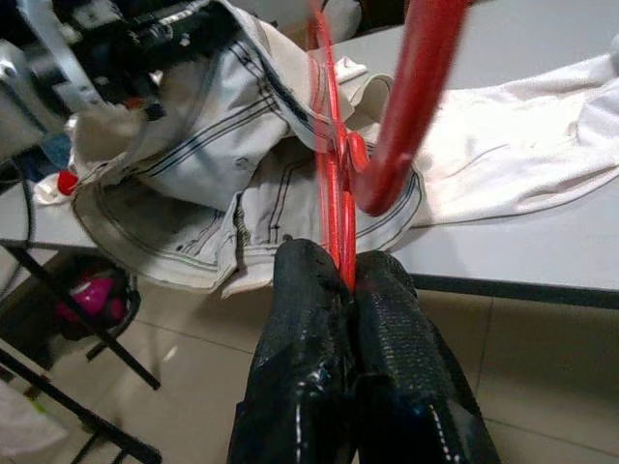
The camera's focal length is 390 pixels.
Distance of the point at x=102, y=24 from the lens (millimetres)? Use a full sentence.
Looking through the camera, the point at x=102, y=24 is about 242 mm away.
please estimate depth for the point at x=465, y=239
I need it in millimetres. Use a full sentence.
The estimated depth of the point at x=465, y=239 from the camera is 300 mm.
I'd like the distance from the camera to the point at x=96, y=211. I need it in millimetres. Use a full sentence.
The estimated depth of the point at x=96, y=211 from the camera is 359 mm.
Camera-to-point at x=255, y=208 range (millimetres)? Use a full sentence.
Measured from the camera, the point at x=255, y=208 is 346 mm away.
distance the point at x=465, y=239 and the point at x=489, y=243
I need it in millimetres. Use a full sentence.
Measured in 3D, the distance from the point at x=465, y=239 to the point at x=489, y=243 is 18 mm.
Taking 400 mm as the threshold, is the point at x=211, y=66 beyond it from the camera? Reply YES or NO.
NO
